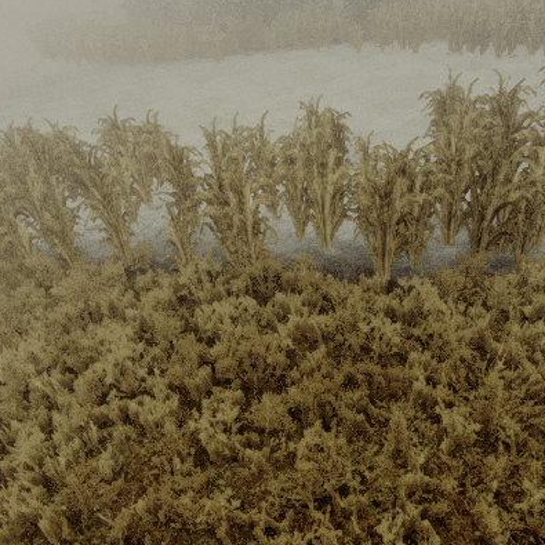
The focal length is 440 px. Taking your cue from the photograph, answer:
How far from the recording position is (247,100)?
637 inches

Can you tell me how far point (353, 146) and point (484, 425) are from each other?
8.23 meters

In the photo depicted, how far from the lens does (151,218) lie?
943 cm

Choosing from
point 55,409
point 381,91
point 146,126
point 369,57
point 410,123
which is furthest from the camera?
point 369,57

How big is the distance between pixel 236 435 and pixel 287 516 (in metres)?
1.15

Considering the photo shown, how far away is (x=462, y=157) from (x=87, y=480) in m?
6.01

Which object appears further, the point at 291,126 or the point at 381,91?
the point at 381,91

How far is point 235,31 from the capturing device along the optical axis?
2188cm

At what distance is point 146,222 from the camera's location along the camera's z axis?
9300 mm

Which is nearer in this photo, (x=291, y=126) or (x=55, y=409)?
(x=55, y=409)

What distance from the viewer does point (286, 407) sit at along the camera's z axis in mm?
4792

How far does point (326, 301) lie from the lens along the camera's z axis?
6.44 m

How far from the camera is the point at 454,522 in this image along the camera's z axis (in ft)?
13.1

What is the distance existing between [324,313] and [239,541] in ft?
8.88

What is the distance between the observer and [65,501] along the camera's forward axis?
4.31 m

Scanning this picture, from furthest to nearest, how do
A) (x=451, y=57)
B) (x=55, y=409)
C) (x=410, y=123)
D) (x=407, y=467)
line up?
(x=451, y=57), (x=410, y=123), (x=55, y=409), (x=407, y=467)

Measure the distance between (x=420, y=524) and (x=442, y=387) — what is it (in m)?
1.43

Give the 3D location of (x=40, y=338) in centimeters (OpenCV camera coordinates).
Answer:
(-322, 89, 624)

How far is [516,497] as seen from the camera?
4082 mm

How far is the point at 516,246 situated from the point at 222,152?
5.13 m

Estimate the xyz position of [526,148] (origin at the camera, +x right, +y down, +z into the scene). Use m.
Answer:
(3.86, -1.91, 6.57)

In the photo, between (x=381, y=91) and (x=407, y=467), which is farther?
(x=381, y=91)

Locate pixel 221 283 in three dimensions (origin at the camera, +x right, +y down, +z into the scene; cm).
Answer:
(-77, 14, 672)
